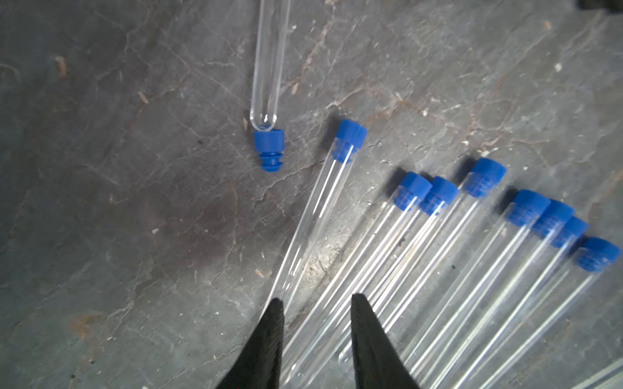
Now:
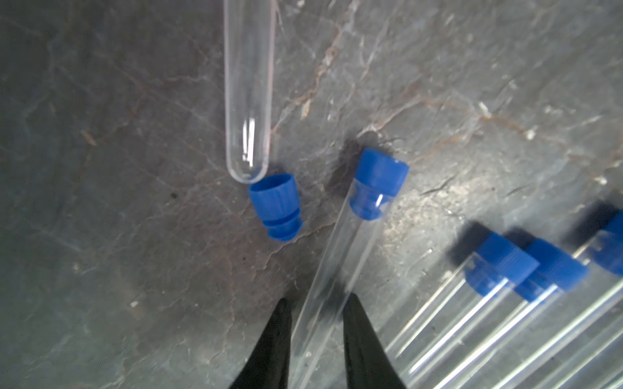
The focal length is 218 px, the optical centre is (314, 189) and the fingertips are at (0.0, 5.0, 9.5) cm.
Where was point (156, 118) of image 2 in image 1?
[195, 87]
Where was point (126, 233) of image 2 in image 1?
[159, 170]
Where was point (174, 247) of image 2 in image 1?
[195, 182]
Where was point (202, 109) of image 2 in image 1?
[227, 83]
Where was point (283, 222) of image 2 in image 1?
[278, 157]
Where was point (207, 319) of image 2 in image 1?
[213, 243]
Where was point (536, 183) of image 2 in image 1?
[431, 143]
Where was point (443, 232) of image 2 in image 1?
[380, 174]
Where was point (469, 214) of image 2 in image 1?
[394, 161]
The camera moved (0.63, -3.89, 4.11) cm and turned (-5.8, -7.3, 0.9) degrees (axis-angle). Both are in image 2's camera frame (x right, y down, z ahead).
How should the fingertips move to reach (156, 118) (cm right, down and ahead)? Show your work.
Match in image 1: (195, 87)
Lens distortion: small
With the camera's turn undone = (195, 87) rotated by (5.8, 7.3, -0.9) degrees = (222, 68)
Disparity in x = 222 - 156 = 66 px
Pixels from centre = 222 - 314 = -92 px
Depth = (focal length * move right - pixels from centre * move ahead) / disparity = (218 * 0.63 - (-92) * 4.11) / 66 = (137.34 - (-378.12)) / 66 = 515.46 / 66 = 7.8 cm
Right of the camera = (x - centre x) * depth / focal length = (156 - 314) * 7.8 / 218 = -5.7 cm
Down from the camera = (y - centre y) * depth / focal length = (118 - 189) * 7.8 / 218 = -2.5 cm
From the fingertips = (right, down, depth) - fingertips = (-5.7, -2.5, 7.8) - (0.0, 5.0, 9.5) = (-5.7, -7.5, -1.7) cm
Between the fingers? no
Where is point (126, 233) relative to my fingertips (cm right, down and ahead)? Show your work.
Match in image 1: (159, 170)
Lens distortion: small
With the camera's turn undone = (159, 170) rotated by (5.8, 7.3, -0.9) degrees = (195, 152)
Disparity in y = 152 - 233 = -81 px
Pixels from centre = 152 - 189 = -37 px
Depth = (focal length * move down - pixels from centre * move ahead) / disparity = (218 * (-3.89) - (-37) * 4.11) / (-81) = (-848.02 - (-152.07)) / (-81) = -695.95 / (-81) = 8.6 cm
Right of the camera = (x - centre x) * depth / focal length = (126 - 314) * 8.6 / 218 = -7.4 cm
Down from the camera = (y - centre y) * depth / focal length = (233 - 189) * 8.6 / 218 = 1.7 cm
From the fingertips = (right, down, depth) - fingertips = (-7.4, 1.7, 8.6) - (0.0, 5.0, 9.5) = (-7.4, -3.3, -0.9) cm
Between the fingers? no
